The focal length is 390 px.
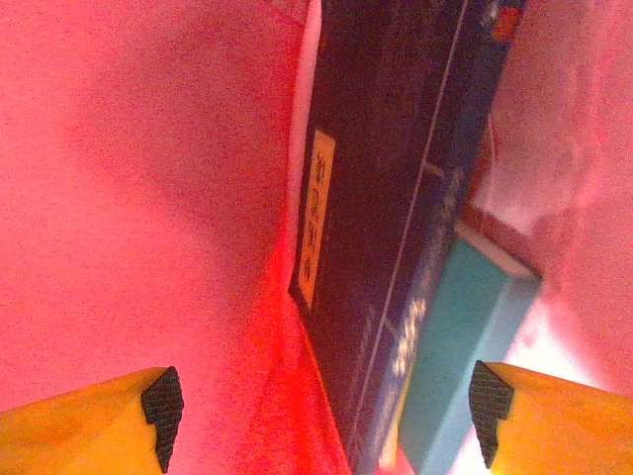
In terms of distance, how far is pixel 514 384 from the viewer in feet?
0.249

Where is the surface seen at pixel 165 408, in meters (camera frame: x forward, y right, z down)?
(0.086, -0.033, 0.037)

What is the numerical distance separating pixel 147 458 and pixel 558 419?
0.076 metres

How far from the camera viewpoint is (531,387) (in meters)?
0.075

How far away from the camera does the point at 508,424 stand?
0.075m

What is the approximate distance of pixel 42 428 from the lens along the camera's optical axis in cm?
6.7

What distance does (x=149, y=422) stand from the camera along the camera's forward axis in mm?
79

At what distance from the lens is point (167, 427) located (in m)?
0.086

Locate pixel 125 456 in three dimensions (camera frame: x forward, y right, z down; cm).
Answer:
(6.9, -3.4, 3.8)

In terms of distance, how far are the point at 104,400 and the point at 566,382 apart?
3.51 inches

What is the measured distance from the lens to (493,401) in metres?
0.082

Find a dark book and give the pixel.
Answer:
(396, 178)

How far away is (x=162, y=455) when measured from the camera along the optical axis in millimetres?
84
